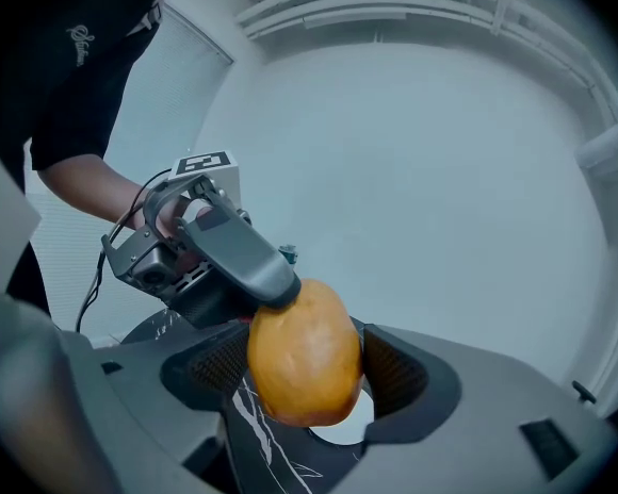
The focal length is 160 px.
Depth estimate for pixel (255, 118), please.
The camera is 101.8 cm from pixel (255, 118).

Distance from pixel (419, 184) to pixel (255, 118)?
I'd say 123.3 cm.

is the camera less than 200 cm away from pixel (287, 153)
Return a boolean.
True

